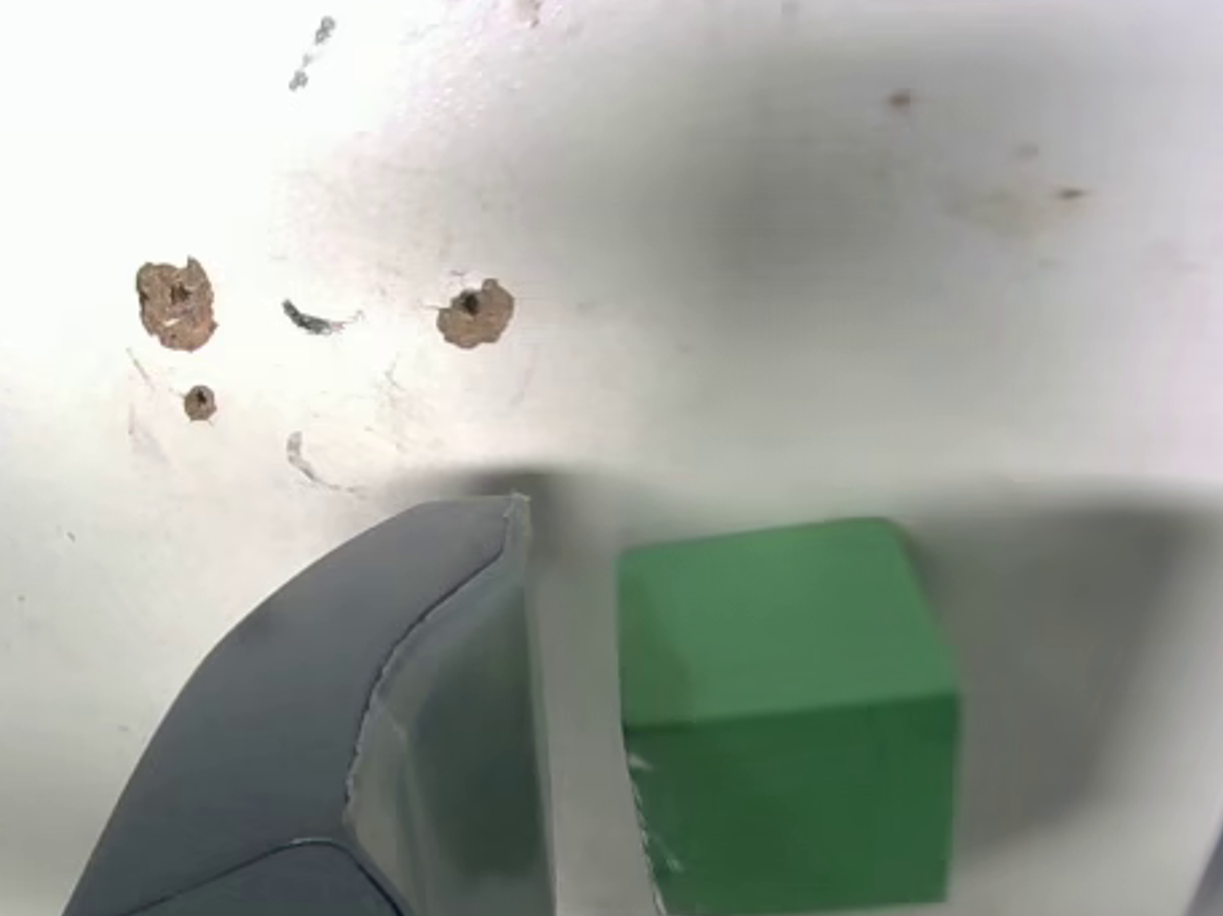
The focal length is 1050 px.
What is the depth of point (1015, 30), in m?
0.11
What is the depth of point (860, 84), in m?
0.12
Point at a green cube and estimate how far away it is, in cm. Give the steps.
Position in the image: (788, 719)
Opposite edges: (625, 731), (958, 706)
Apparent span = √((958 - 625)² + (731 - 706)²) = 334 px
Real span ≈ 3.8 cm
Distance from the camera = focal length × real span / apparent span = 1050 × 3.8 / 334 = 11.9 cm
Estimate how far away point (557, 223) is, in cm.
12.9
